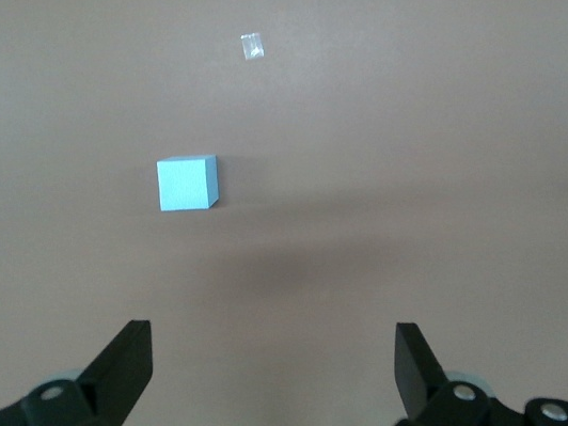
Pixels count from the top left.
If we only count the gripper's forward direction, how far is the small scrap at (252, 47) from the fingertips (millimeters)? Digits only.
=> 385
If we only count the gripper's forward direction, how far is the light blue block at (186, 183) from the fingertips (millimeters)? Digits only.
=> 340
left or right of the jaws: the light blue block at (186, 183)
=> left
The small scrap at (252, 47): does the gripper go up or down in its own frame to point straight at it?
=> up
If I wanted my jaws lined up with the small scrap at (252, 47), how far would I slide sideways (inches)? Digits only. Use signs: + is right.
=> -2.1
